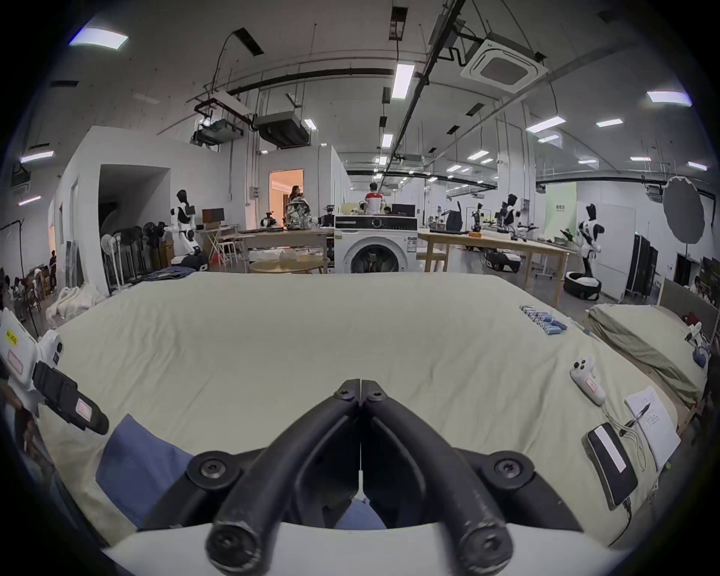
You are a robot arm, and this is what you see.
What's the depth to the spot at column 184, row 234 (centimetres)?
Approx. 286.6 centimetres

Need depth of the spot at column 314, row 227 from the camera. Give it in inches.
Approx. 70.2 inches

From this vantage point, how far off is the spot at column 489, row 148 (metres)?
Approx. 5.866 metres

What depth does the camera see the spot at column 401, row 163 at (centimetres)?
Approx. 751.4 centimetres

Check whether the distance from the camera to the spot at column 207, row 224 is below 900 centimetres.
Yes

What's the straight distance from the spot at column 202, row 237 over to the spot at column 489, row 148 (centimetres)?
Approx. 968.6 centimetres

